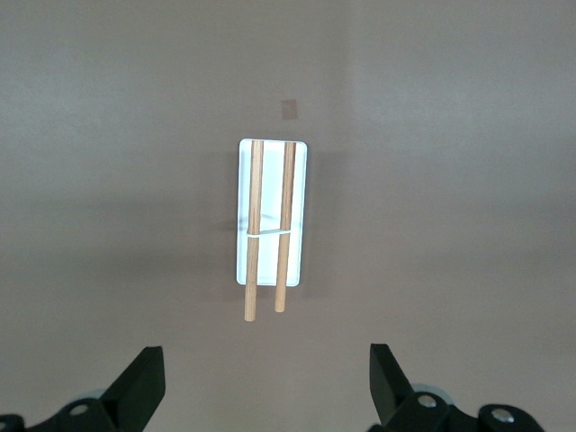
How far apart sideways are the gripper tips and the dowel @ (x=256, y=164), and in what direction? Use a full sentence. The side offset from the fingertips to the dowel @ (x=256, y=164) works out to 31 millimeters to the left.
If we only count the gripper's forward direction, how far is the dowel @ (x=256, y=164) from the fingertips? Use a full sentence. Measured along the approach axis, the fingertips are short of the dowel @ (x=256, y=164) by 269 millimeters.
Which direction, up or down in its own view, must the hand go to point right at the dowel @ (x=256, y=164)? Use a full sentence. For the fingers to point right at the dowel @ (x=256, y=164), the wrist-cam view says move up.
